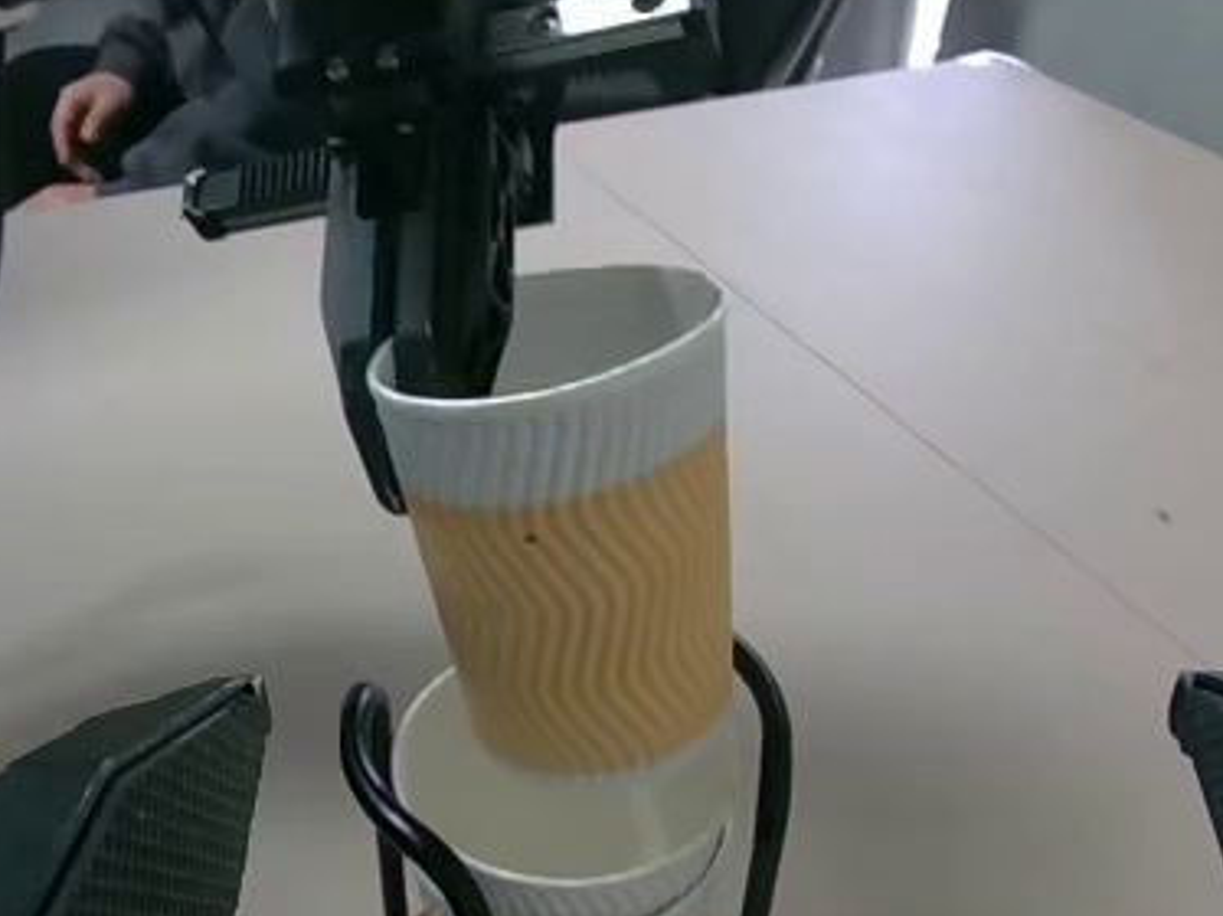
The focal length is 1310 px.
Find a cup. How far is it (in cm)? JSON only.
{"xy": [570, 498], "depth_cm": 20.6}
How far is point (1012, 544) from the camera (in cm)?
49.4
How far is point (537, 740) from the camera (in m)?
0.24
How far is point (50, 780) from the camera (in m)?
0.08
